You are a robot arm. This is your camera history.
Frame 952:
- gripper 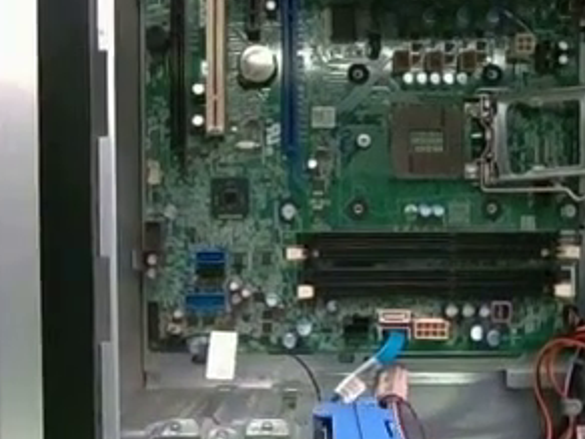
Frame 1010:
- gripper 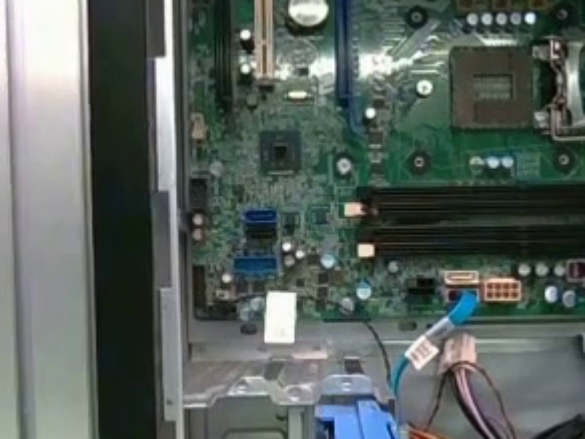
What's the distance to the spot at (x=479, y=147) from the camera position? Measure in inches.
16.1 inches
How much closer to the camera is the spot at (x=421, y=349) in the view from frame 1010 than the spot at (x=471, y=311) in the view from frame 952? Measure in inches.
2.7 inches
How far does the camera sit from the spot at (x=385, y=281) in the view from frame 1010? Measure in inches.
16.0 inches
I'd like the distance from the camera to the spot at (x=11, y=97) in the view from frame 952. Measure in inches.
18.7 inches
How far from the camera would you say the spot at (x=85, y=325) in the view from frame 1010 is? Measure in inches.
17.1 inches
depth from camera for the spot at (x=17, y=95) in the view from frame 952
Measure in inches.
18.7 inches
